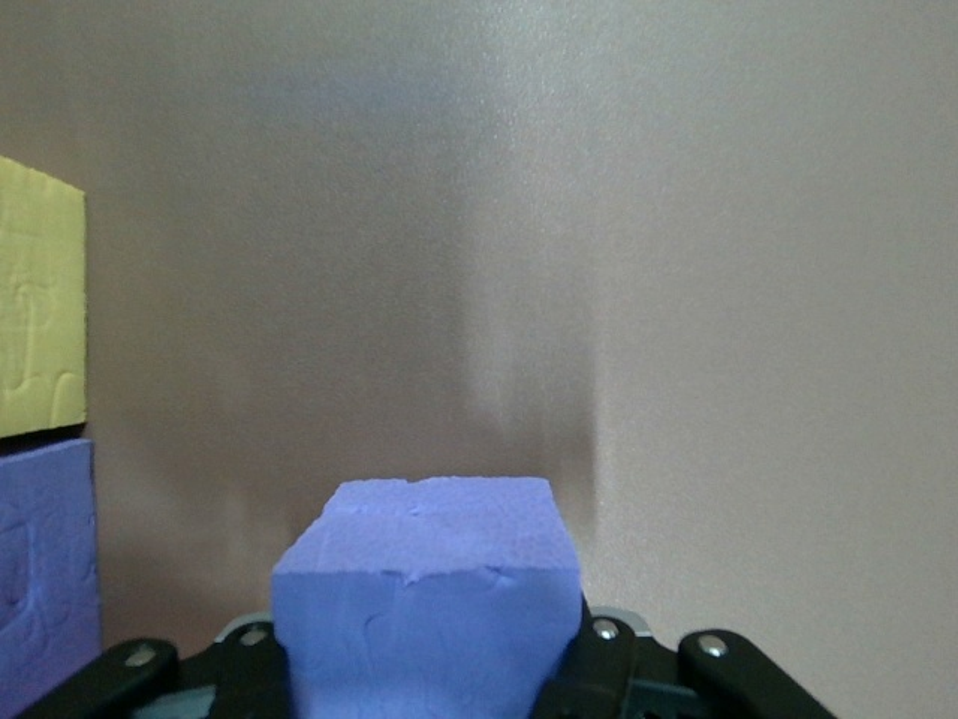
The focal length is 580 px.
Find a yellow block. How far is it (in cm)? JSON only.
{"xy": [38, 307], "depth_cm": 14.2}
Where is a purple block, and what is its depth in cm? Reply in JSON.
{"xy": [427, 601], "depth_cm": 10.7}
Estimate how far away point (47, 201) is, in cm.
14.6
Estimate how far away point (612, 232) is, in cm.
17.3
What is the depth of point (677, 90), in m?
0.174
